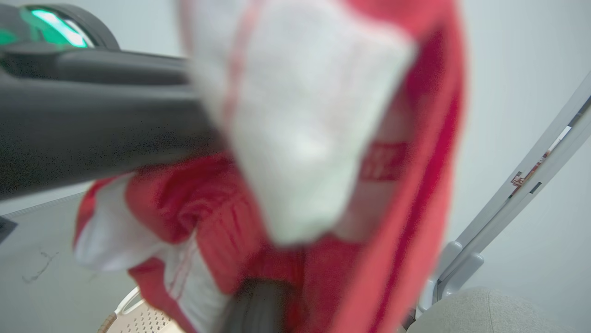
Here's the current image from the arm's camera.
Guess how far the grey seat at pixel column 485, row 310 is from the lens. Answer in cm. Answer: Approximately 36.1 centimetres
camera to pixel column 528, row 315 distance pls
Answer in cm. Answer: Approximately 34.0 centimetres
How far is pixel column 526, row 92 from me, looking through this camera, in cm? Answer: Approximately 51.3 centimetres
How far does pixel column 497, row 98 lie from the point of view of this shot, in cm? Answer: Approximately 54.5 centimetres
